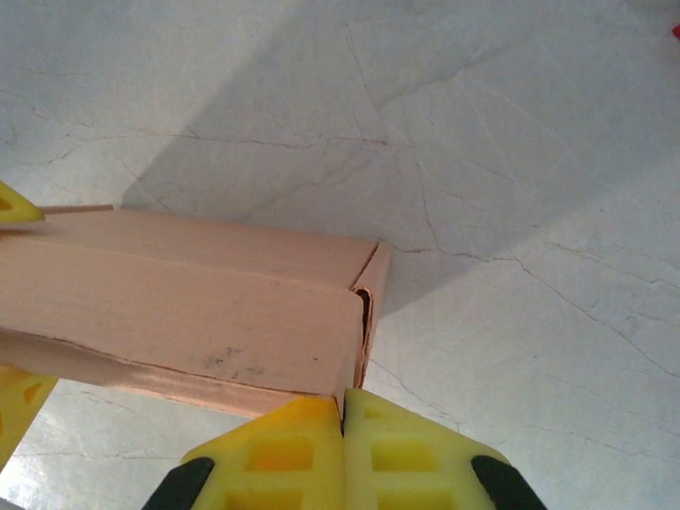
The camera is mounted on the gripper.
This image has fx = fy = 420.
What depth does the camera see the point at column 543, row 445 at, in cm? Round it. 20 cm from the camera.
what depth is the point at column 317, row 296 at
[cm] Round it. About 11 cm from the camera.
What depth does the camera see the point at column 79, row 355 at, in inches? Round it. Approximately 4 in.
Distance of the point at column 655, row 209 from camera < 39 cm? yes
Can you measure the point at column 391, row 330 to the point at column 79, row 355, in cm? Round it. Just about 15 cm.
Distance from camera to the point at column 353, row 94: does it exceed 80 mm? yes
